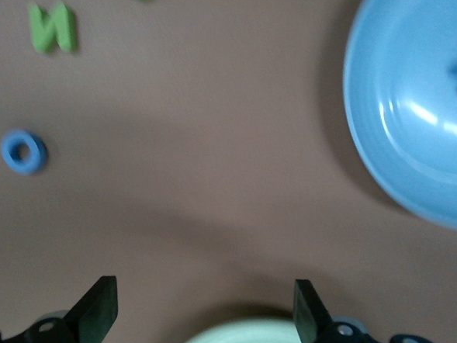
Could you estimate how far the green plate @ (268, 339) is from the fingertips of the gripper? (in centimeters) A rough figure will do.
Answer:
The separation between the fingertips and the green plate @ (268, 339) measures 11 centimetres.
How far is it, along the gripper's heading, from the fingertips to the blue plate @ (407, 67)? (in centimeters) A rough figure will do.
Answer:
To be level with the blue plate @ (407, 67), the gripper must still advance 5 centimetres.
Is moving up or moving down in the wrist cam view what aims the gripper at the blue plate @ (407, 67)?
Answer:
To point straight at the blue plate @ (407, 67), the robot's hand shifts in its camera picture up.
left or right of the jaws: the blue plate @ (407, 67)
Answer:
With the gripper as reference, the blue plate @ (407, 67) sits to the right.
